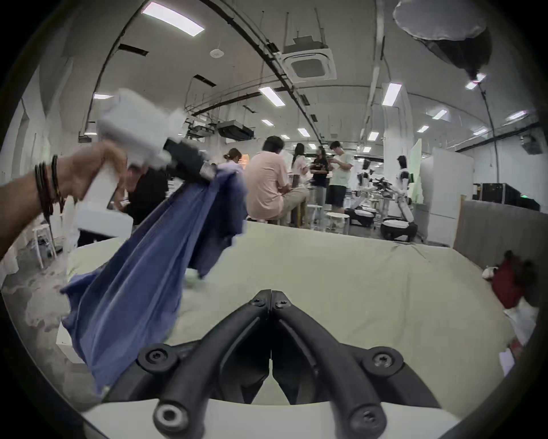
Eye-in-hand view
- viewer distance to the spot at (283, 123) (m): 6.82
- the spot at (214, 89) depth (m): 4.98
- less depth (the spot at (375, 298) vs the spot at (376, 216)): spot at (375, 298)
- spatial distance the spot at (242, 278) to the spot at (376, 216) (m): 4.27
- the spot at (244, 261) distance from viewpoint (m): 0.57
